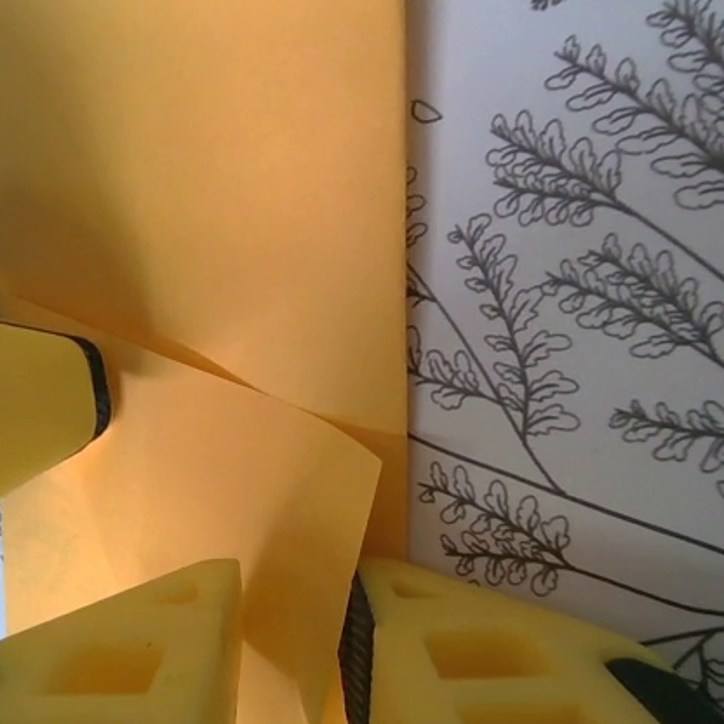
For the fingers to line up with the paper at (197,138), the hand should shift 1.4 centimeters left.
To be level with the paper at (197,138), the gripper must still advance 3.2 centimeters.
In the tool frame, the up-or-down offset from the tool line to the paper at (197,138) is 5.5 centimeters up.
